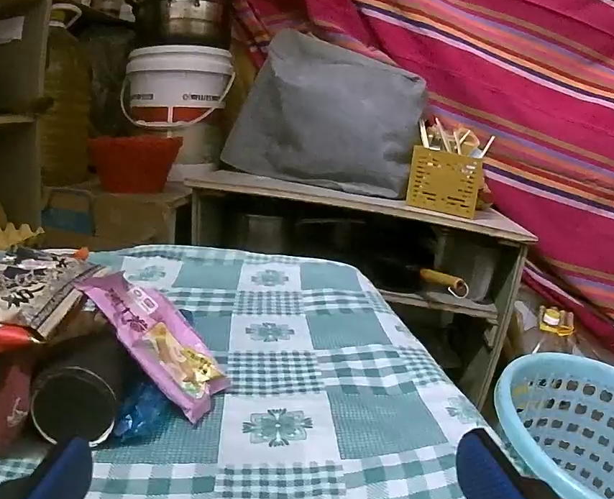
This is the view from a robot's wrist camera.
(1) camera to pixel x=563, y=22 distance pls
Report lengths in mm.
Solution: Pixel x=563, y=22 sits about 1088 millimetres away.
(2) Say whether pixel x=362, y=495 is located less than 100 millimetres from the camera that shot this. Answer yes or no.
Solution: No.
(3) What's the camera depth reading for pixel x=175, y=311 in mm?
Solution: Roughly 341 millimetres.
(4) How far is pixel x=244, y=82 from me, looking through this camera in mm?
Solution: 1279 millimetres, roughly.
(5) Has pixel x=220, y=134 got more than 3000 millimetres of space between it and the camera? Answer yes or no.
Solution: No.
